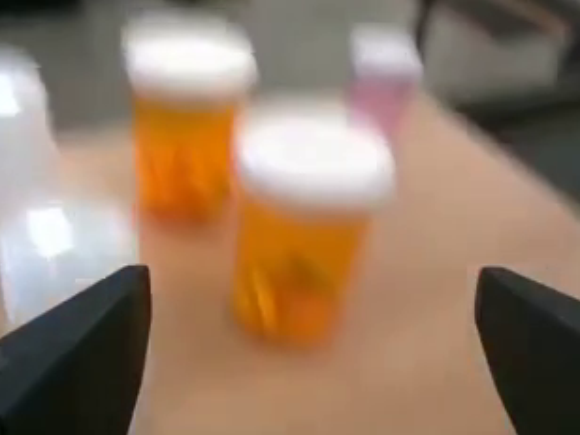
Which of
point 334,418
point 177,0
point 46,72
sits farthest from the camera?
point 177,0

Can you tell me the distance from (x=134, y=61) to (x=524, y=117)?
13.00 inches

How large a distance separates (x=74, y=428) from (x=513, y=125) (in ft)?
1.363

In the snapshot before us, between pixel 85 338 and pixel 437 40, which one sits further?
pixel 437 40

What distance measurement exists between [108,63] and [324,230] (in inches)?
84.56

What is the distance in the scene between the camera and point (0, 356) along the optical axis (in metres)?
0.070

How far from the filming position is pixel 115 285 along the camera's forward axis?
9.4 centimetres

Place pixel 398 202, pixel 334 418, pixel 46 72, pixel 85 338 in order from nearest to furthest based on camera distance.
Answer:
pixel 85 338 < pixel 334 418 < pixel 398 202 < pixel 46 72

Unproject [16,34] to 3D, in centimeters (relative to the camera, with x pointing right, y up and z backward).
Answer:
(-102.9, 68.5, -220.2)

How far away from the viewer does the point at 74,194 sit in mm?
246

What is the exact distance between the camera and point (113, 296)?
90 millimetres

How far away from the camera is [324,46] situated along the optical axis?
2457 millimetres

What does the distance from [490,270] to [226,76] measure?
12.2cm

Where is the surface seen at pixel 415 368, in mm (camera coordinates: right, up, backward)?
(42, -50, -210)

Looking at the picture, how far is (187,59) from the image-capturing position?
20.4 cm

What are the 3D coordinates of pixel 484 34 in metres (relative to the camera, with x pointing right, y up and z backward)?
(0.881, 0.831, -2.765)

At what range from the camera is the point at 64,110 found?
1.873 meters

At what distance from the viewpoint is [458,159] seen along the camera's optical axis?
30.9cm

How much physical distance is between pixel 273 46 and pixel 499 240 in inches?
88.60

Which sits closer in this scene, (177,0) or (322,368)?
(322,368)

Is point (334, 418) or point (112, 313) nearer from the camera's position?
point (112, 313)

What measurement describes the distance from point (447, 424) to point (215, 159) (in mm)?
117

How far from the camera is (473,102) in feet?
1.385
